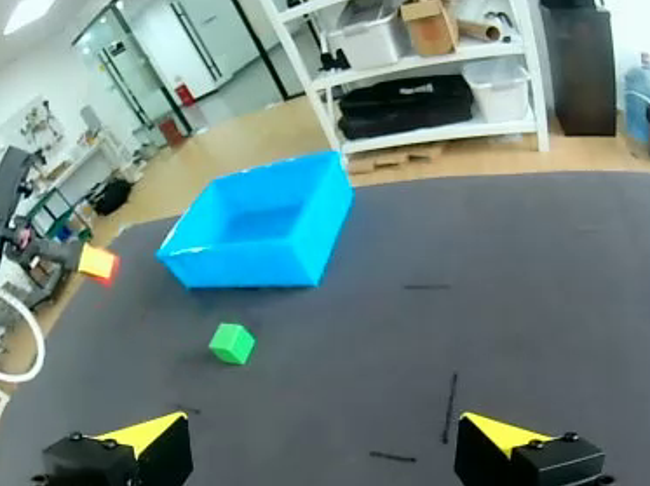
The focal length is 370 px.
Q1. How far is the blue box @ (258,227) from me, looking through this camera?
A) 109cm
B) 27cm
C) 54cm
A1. C)

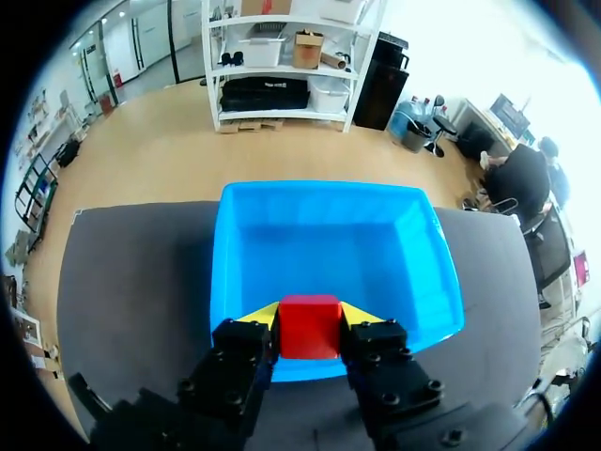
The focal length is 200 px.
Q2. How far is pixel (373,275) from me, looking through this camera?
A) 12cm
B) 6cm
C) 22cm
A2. C)

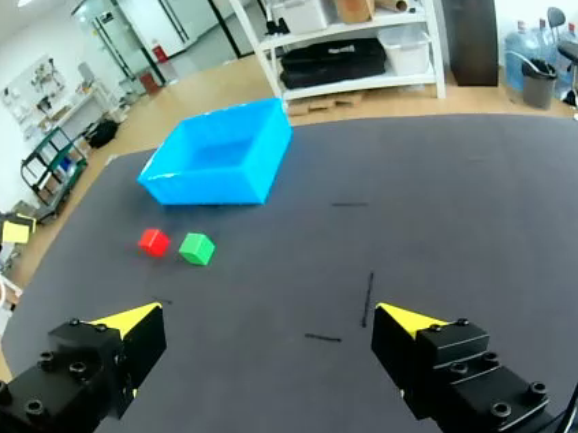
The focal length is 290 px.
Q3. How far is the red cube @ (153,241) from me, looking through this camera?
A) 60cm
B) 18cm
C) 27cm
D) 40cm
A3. D)

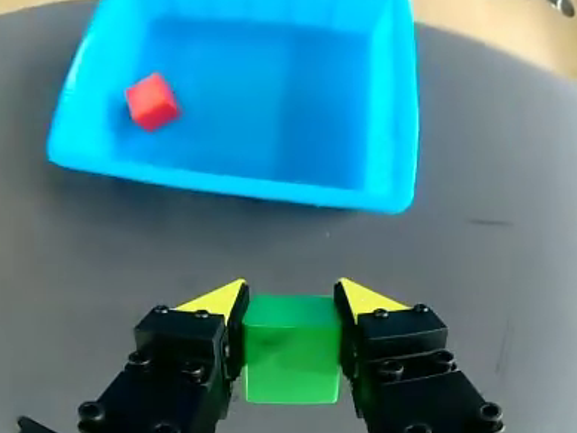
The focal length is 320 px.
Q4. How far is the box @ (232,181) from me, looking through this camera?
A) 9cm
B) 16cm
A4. B)

